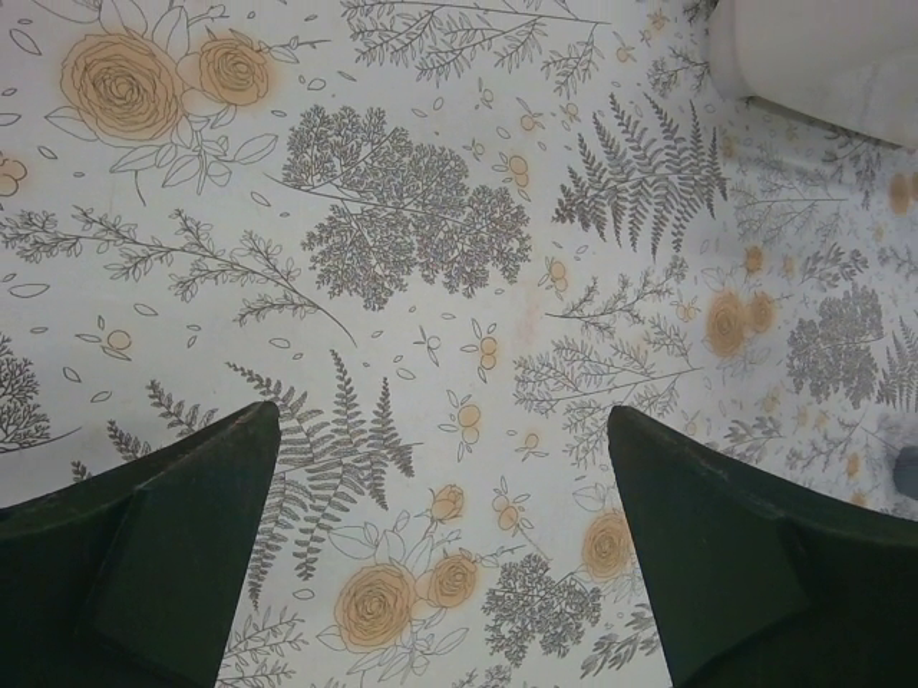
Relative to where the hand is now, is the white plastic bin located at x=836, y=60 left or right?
Right.
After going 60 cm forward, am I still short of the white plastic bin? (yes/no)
No.
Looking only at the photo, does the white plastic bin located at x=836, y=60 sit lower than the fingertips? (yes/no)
No.
